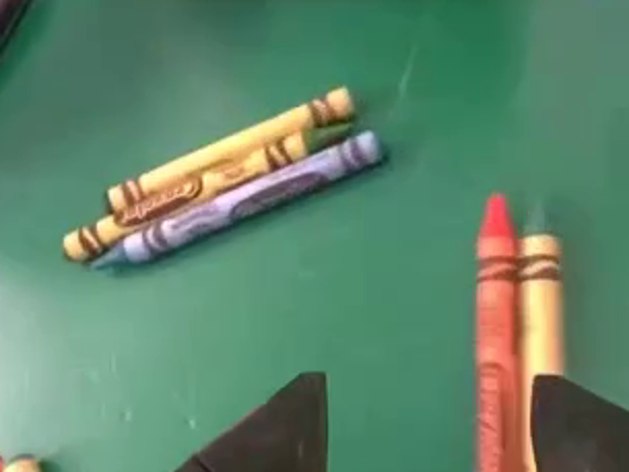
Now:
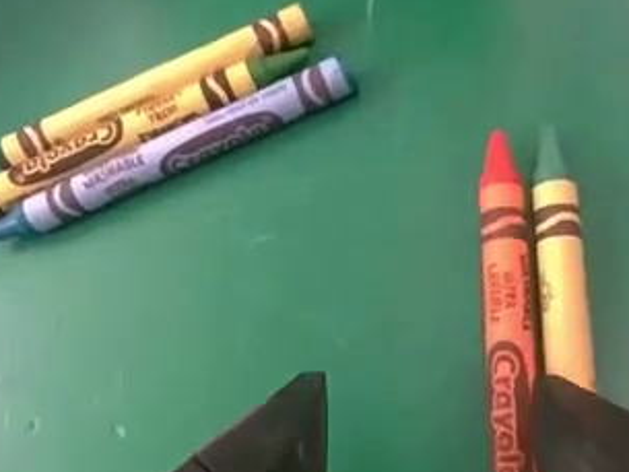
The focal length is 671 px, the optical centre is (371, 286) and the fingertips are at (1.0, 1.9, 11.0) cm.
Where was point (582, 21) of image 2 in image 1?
[571, 105]
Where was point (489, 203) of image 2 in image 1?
[486, 251]
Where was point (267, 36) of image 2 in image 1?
[318, 112]
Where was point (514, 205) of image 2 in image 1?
[506, 254]
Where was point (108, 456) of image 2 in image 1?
[182, 442]
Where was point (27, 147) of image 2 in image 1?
[128, 197]
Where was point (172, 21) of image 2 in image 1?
[243, 96]
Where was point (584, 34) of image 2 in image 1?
[572, 115]
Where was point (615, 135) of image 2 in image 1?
[594, 198]
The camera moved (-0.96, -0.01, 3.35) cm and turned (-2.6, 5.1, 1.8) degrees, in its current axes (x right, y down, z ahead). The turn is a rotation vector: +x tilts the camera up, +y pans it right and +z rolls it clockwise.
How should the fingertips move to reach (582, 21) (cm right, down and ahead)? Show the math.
In image 1: (571, 105)
Lens distortion: small
Corrected for the turn = (571, 105) rotated by (2.6, -5.1, -1.8) degrees = (504, 71)
Shift in x = 504 - 582 = -78 px
Pixels from centre = 504 - 371 = 133 px
Depth = (focal length * move right - pixels from centre * move ahead) / shift = (671 * (-0.96) - 133 * 3.35) / (-78) = (-644.16 - 445.55) / (-78) = -1089.71 / (-78) = 14.0 cm
Right of the camera = (x - centre x) * depth / focal length = (582 - 371) * 14.0 / 671 = 4.4 cm
Down from the camera = (y - centre y) * depth / focal length = (21 - 286) * 14.0 / 671 = -5.5 cm
From the fingertips = (right, down, depth) - fingertips = (4.4, -5.5, 14.0) - (1.0, 1.9, 11.0) = (3.4, -7.4, 3.0) cm
Between the fingers? no
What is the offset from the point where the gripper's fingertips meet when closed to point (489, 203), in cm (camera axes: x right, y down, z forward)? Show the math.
In image 1: (486, 251)
Lens distortion: small
Corrected for the turn = (486, 251) rotated by (2.6, -5.1, -1.8) degrees = (424, 218)
Shift in x = 424 - 489 = -65 px
Pixels from centre = 424 - 371 = 53 px
Depth = (focal length * move right - pixels from centre * move ahead) / shift = (671 * (-0.96) - 53 * 3.35) / (-65) = (-644.16 - 177.55) / (-65) = -821.71 / (-65) = 12.6 cm
Right of the camera = (x - centre x) * depth / focal length = (489 - 371) * 12.6 / 671 = 2.2 cm
Down from the camera = (y - centre y) * depth / focal length = (203 - 286) * 12.6 / 671 = -1.6 cm
From the fingertips = (right, down, depth) - fingertips = (2.2, -1.6, 12.6) - (1.0, 1.9, 11.0) = (1.2, -3.5, 1.6) cm
Between the fingers? no
